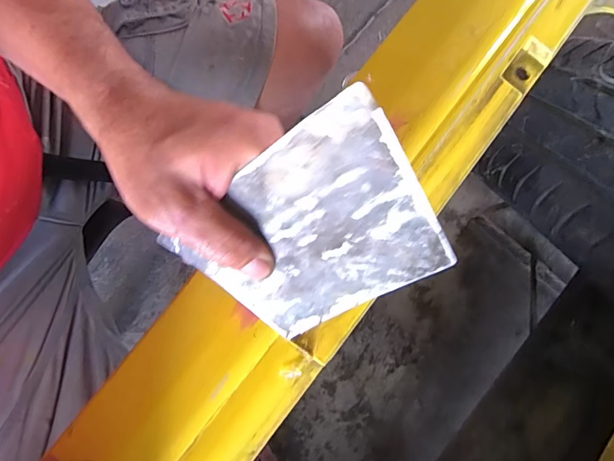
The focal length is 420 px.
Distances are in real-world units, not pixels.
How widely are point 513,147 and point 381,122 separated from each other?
0.39 m

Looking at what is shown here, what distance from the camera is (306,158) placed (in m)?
0.19

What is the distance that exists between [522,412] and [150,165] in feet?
1.51

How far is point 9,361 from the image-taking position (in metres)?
0.39

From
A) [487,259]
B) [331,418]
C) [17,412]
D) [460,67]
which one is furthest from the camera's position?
[487,259]

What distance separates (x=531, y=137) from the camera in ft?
1.56

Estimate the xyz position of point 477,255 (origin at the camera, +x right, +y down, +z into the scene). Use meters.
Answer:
(0.409, 0.059, 1.013)

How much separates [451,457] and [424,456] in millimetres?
510

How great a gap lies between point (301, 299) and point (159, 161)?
0.11 metres

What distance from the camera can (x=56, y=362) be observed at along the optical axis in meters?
0.40

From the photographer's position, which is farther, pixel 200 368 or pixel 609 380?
pixel 609 380

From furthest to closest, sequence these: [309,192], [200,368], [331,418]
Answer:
1. [331,418]
2. [200,368]
3. [309,192]

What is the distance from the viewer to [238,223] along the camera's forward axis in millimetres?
212

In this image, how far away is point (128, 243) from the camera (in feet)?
3.04

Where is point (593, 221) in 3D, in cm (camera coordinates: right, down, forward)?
(27.9, -0.8, 41.4)

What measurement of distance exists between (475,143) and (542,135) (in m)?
0.23

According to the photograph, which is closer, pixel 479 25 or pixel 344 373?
pixel 479 25

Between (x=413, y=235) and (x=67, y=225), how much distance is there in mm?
393

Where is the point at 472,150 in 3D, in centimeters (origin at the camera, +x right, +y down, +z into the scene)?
(11.5, -5.5, 29.3)

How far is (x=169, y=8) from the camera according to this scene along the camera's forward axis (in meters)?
0.44

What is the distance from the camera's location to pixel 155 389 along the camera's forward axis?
0.26m

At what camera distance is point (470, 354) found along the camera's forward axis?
90.4cm

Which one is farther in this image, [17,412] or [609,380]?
[609,380]
